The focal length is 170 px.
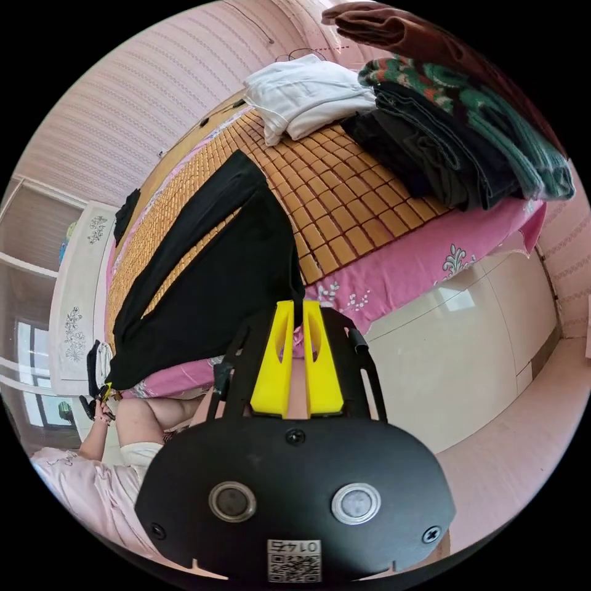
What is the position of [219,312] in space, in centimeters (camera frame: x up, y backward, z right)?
(-1.8, -27.0, -12.9)

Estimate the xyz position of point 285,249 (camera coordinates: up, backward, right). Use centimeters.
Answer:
(7.3, -23.4, -1.7)

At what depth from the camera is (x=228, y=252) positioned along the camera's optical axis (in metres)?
0.279

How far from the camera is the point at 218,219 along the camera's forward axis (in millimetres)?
309

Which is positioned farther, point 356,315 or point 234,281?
point 234,281

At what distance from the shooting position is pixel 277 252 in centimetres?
23.9

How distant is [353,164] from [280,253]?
0.595 ft

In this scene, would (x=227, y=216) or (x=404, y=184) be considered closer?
(x=404, y=184)

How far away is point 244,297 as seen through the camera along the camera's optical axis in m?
0.254

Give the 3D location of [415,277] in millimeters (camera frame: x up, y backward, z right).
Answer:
(30, -182, 145)

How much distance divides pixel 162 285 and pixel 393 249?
51.7 cm

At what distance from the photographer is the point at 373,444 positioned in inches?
1.54

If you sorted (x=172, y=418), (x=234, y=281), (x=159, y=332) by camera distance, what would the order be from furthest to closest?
(x=172, y=418) → (x=159, y=332) → (x=234, y=281)

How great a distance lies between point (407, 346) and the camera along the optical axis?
0.586 m

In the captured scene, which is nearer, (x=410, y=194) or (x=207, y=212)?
(x=410, y=194)

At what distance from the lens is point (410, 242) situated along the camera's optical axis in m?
0.171

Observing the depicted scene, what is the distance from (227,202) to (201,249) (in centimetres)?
11.2

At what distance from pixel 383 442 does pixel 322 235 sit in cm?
21.9

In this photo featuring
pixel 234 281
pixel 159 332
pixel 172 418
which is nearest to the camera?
pixel 234 281

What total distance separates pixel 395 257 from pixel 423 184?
0.101 meters

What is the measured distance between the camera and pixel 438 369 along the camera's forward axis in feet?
1.696

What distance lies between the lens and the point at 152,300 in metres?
0.402

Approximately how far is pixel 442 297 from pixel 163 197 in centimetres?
126.7
